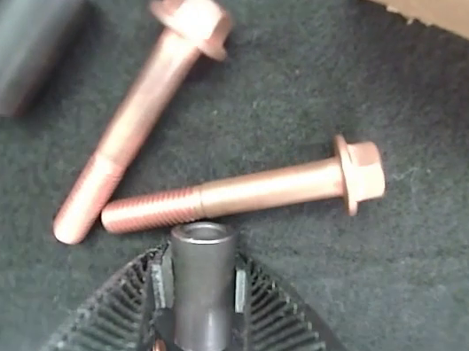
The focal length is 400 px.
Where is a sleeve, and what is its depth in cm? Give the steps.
Position in the image: (200, 300)
Edges: (175, 288), (232, 288)
Apparent span = 232 - 175 = 57 px
True span: about 1.6 cm
Distance from the camera = focal length * true span / apparent span = 400 * 1.6 / 57 = 11.2 cm
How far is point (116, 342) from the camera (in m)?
0.09
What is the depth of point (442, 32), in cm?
10.1
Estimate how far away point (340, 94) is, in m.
0.11
